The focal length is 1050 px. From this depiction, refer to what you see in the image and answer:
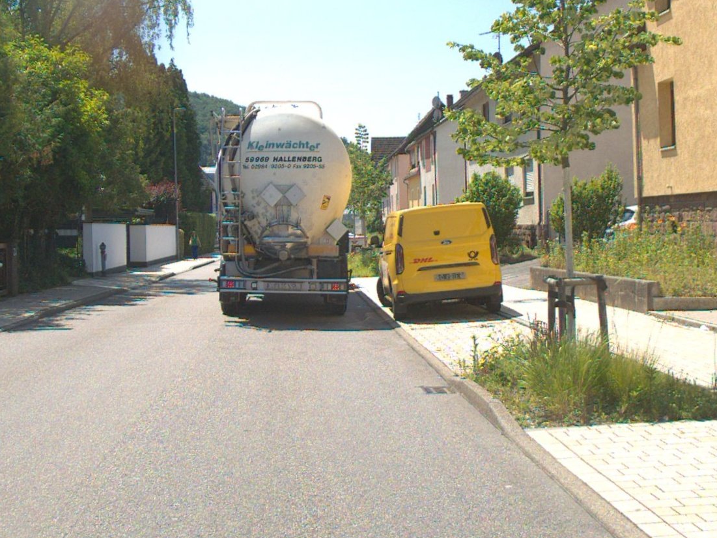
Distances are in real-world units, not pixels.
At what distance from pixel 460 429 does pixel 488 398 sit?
101 centimetres

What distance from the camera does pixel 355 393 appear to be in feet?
34.4

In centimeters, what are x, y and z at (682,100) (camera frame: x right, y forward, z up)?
(683, 2249, 338)

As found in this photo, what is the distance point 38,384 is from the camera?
1074 centimetres

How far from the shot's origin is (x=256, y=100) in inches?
746

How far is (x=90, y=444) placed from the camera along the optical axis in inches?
301

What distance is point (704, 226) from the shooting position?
19.7 meters

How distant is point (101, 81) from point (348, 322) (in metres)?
13.9

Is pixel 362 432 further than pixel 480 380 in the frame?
No

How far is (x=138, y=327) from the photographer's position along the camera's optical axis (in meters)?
17.8

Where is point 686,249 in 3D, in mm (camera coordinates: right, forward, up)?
(5897, 19289, 334)

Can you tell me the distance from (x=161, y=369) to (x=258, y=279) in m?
6.29

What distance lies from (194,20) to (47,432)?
33.2 metres

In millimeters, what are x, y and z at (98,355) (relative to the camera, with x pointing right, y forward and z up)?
(-3345, 13423, -1062)

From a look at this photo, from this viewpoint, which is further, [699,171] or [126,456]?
[699,171]

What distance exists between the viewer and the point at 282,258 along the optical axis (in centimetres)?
1832

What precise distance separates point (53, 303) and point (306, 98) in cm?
767

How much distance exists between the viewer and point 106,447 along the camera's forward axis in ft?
25.1

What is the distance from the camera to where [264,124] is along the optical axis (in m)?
18.4

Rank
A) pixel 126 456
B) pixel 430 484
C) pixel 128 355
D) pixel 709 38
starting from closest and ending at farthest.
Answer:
1. pixel 430 484
2. pixel 126 456
3. pixel 128 355
4. pixel 709 38

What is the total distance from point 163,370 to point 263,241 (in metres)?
6.64

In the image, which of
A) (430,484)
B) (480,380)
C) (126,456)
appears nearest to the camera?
(430,484)

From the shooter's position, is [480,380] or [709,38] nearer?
[480,380]
